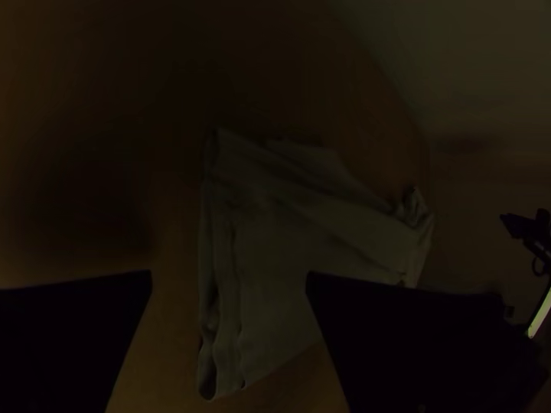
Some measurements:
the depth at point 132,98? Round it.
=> 11 cm
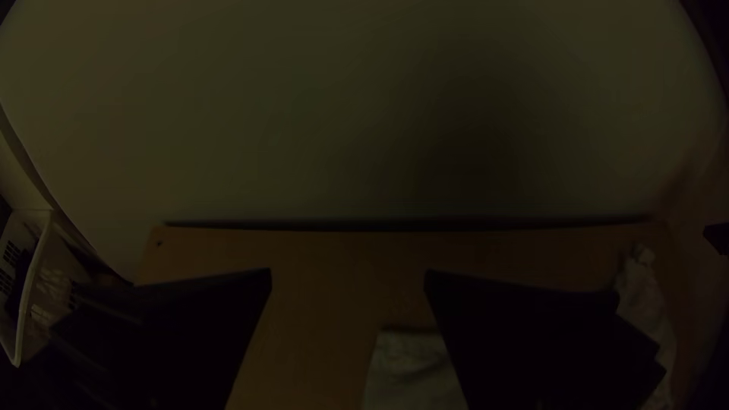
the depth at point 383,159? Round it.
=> 24 cm
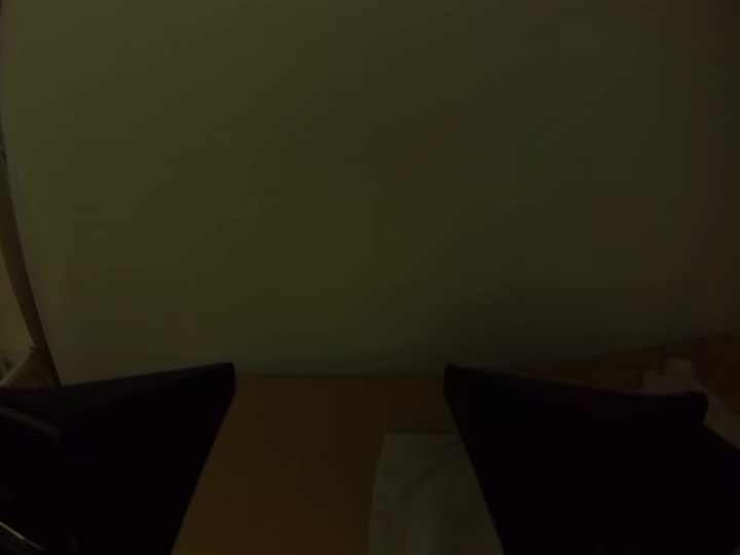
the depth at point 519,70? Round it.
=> 35 cm
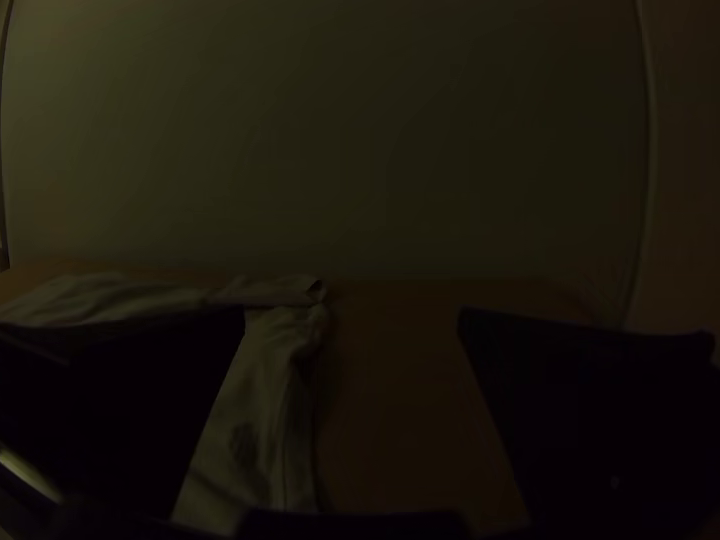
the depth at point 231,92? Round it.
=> 51 cm
